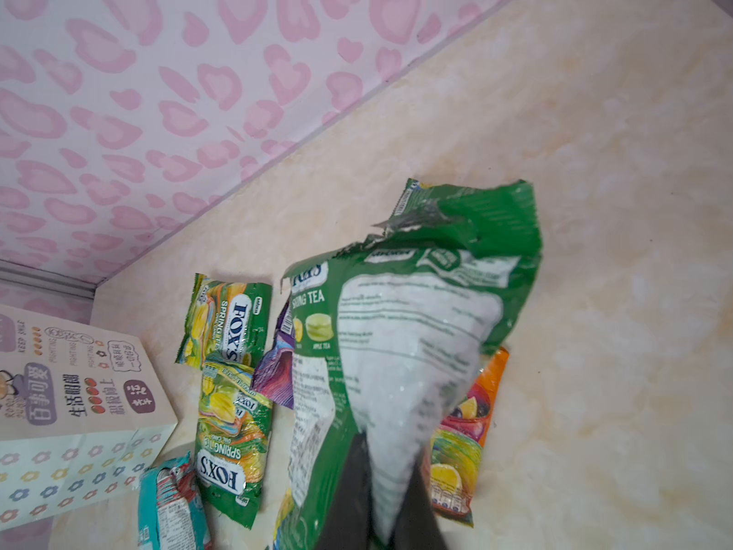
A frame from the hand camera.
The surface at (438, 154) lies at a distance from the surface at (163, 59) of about 0.39 m.
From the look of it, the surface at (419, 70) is 0.44 m from the camera.
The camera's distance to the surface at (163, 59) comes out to 0.42 m.
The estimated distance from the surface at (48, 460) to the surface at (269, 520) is 0.25 m.
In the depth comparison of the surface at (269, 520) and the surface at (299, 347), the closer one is the surface at (299, 347).
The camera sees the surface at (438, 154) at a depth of 0.38 m.
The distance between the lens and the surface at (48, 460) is 0.35 m.
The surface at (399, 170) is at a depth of 0.41 m.
